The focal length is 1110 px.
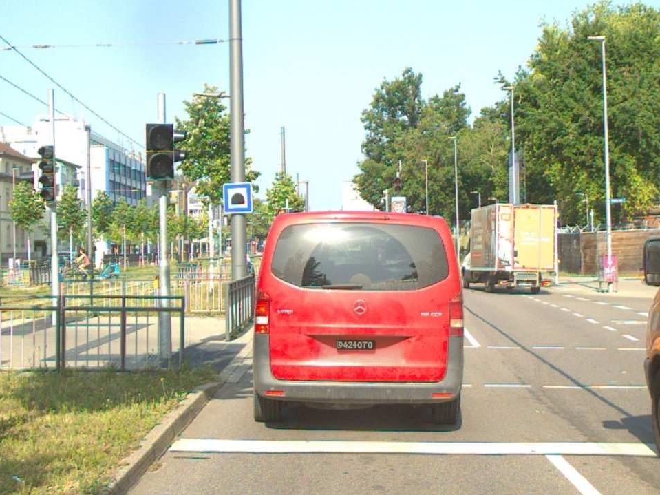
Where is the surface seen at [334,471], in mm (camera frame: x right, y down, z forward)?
(36, 1501, 7831)

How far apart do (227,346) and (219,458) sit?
29.6 feet

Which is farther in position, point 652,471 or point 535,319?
point 535,319

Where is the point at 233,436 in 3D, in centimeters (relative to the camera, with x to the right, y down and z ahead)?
(-81, 151, 931)

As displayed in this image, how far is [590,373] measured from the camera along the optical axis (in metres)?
14.2

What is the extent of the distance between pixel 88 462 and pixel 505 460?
3047 mm

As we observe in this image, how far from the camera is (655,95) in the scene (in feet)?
230

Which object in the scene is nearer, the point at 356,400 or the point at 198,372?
the point at 356,400

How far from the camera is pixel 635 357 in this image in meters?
16.2

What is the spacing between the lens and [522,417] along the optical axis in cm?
1042

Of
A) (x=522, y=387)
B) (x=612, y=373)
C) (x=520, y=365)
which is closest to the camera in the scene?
(x=522, y=387)

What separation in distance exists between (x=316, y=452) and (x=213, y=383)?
13.7ft

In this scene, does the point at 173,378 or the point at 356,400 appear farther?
the point at 173,378

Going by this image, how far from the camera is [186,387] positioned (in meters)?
11.7

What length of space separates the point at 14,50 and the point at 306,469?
18.4m

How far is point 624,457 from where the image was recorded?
8518 millimetres

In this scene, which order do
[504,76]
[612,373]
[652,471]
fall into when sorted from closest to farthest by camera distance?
[652,471] < [612,373] < [504,76]

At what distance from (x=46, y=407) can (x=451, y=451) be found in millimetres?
3888

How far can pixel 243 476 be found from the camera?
7.75 metres

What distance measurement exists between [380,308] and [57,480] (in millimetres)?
3126

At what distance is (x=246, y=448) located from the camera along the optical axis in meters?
8.81

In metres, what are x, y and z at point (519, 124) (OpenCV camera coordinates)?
(12.83, -7.96, 74.86)

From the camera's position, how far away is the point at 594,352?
17085 millimetres
